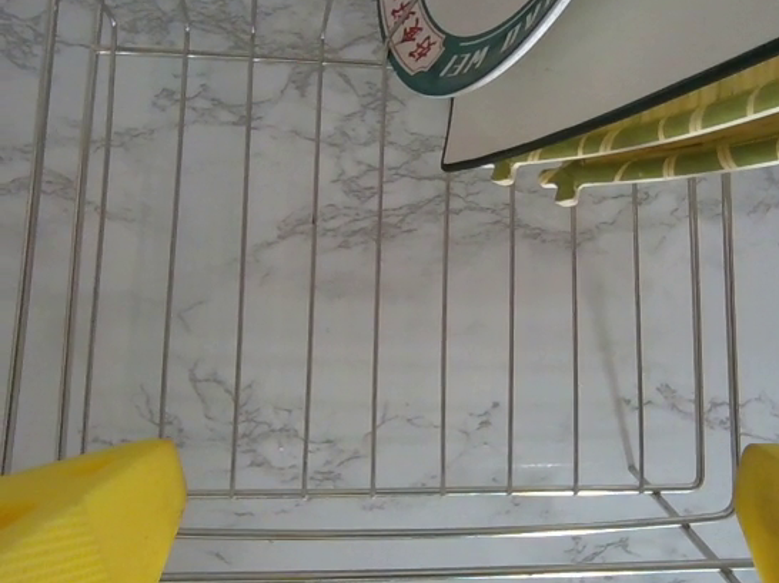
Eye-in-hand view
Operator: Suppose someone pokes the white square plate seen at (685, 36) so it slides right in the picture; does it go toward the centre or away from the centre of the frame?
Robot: away from the centre
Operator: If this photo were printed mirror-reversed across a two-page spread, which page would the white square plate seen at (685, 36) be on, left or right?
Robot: left
